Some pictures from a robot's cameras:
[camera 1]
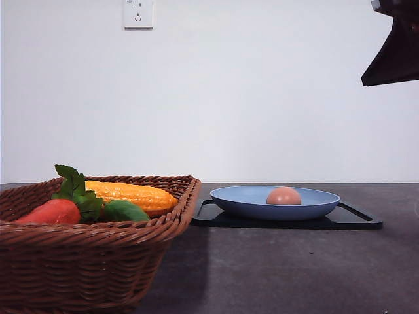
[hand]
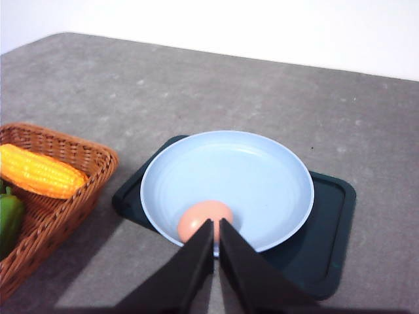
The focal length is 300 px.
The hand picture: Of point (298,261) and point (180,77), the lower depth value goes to point (298,261).
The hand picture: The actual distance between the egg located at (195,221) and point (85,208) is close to 5.0 inches.
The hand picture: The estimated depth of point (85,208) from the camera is 12.8 inches.
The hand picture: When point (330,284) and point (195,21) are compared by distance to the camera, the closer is point (330,284).
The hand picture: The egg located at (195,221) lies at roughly 11.3 inches from the camera.
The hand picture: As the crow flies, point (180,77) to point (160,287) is 23.6 inches.
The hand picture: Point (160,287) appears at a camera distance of 2.9 inches.
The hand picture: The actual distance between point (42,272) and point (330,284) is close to 11.1 inches.
